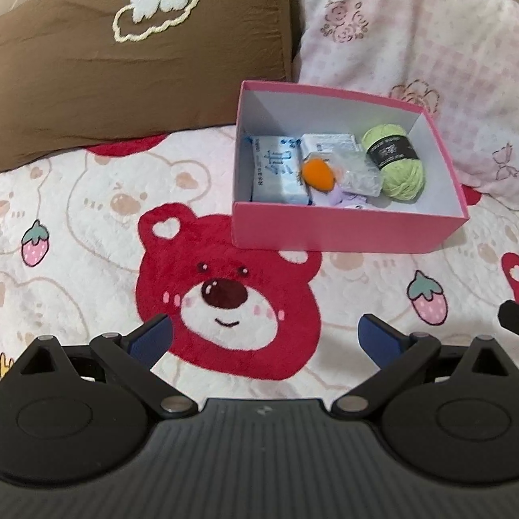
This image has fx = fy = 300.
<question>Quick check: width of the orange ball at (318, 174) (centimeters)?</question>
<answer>Around 3.8 centimeters</answer>
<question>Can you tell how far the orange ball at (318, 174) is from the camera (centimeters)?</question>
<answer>Around 39.5 centimeters</answer>
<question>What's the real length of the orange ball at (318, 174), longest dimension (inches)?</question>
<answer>Around 2.1 inches</answer>
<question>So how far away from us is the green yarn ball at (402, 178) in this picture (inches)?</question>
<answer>Around 14.9 inches</answer>
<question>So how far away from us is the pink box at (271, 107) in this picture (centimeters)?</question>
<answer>Around 40.5 centimeters</answer>
